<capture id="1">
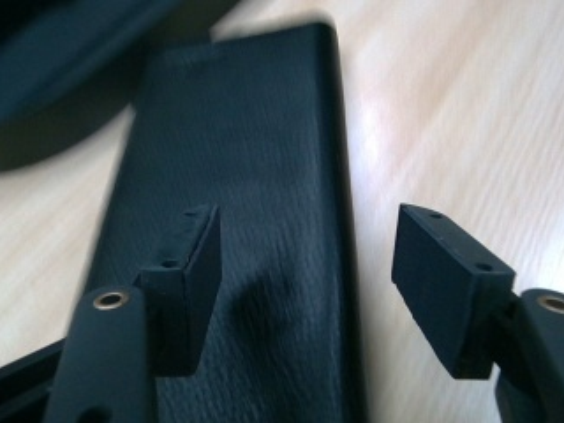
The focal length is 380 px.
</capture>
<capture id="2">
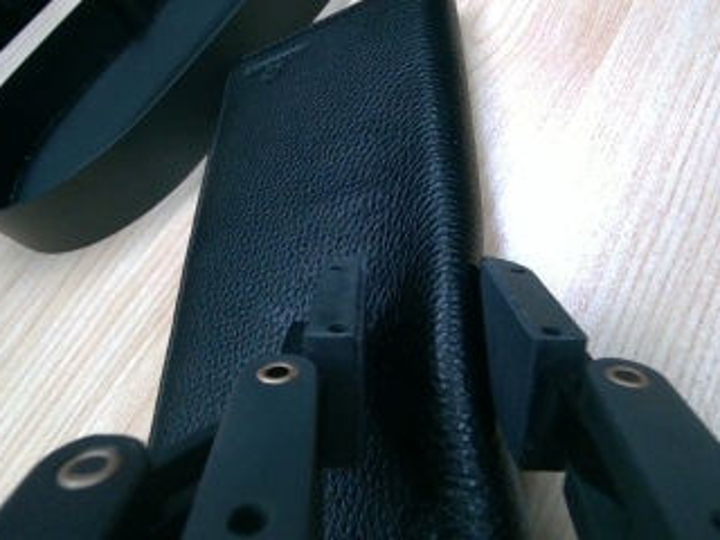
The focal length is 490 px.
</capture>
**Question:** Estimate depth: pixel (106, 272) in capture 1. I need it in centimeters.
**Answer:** about 11.8 centimeters

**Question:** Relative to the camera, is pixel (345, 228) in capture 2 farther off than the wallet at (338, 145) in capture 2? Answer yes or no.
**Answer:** no

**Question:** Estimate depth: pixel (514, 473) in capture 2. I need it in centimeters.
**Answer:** about 8.0 centimeters

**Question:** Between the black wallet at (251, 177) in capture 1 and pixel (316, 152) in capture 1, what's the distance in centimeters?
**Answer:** about 2.6 centimeters

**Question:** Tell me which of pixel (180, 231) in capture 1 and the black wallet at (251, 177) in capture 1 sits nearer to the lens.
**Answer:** pixel (180, 231) in capture 1

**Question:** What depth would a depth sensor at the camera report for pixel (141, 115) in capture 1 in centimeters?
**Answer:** about 17.1 centimeters

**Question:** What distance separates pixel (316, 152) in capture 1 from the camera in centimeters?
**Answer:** about 14.1 centimeters

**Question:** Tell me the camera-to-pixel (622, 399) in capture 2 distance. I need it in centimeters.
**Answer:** about 6.1 centimeters

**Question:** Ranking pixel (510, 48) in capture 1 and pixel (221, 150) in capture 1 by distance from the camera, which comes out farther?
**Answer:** pixel (510, 48) in capture 1

